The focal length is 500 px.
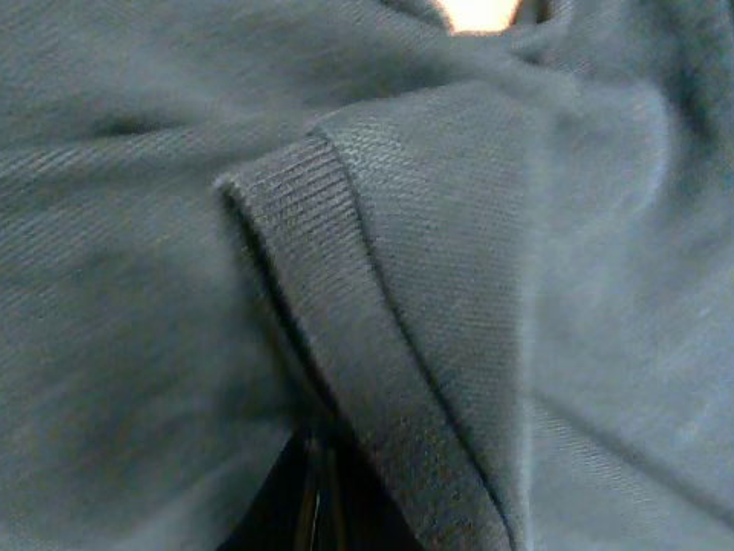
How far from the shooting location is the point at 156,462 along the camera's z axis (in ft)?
0.377

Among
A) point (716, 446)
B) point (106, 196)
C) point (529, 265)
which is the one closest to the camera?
point (106, 196)

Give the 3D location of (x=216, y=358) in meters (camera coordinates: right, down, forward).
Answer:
(-0.036, 0.020, 0.117)

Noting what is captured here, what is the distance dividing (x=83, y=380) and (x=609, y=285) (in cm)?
15.0

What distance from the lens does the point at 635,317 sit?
16.2 centimetres

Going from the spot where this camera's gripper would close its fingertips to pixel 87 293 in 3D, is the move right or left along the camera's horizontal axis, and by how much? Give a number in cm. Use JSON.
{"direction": "left", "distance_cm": 5.5}

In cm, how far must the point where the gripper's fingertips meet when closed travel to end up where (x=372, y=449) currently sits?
2.8

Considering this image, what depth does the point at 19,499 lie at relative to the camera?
10.7 centimetres

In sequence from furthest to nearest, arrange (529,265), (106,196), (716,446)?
(716,446) → (529,265) → (106,196)

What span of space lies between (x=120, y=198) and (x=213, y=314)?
3.4 cm

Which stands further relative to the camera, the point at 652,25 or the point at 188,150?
the point at 652,25

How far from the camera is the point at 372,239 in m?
0.115

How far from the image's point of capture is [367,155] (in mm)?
115

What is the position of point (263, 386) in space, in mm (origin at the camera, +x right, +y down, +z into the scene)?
(-25, 27, 118)

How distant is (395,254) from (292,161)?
0.032 m

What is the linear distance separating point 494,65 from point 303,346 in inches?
3.53

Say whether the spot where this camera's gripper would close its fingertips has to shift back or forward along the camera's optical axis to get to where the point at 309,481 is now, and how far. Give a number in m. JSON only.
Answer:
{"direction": "back", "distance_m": 0.021}

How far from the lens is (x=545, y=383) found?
0.506ft

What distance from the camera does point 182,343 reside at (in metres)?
0.115

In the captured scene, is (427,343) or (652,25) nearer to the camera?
(427,343)

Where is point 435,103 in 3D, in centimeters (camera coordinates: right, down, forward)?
(1.7, -4.4, 12.8)

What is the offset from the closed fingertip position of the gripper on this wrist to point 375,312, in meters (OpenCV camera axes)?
(0.010, -0.025, 0.025)

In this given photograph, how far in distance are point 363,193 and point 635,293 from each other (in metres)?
0.101

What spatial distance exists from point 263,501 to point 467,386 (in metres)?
0.081

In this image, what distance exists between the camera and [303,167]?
0.112 meters

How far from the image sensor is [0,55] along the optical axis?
0.322ft

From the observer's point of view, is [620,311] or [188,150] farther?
[620,311]
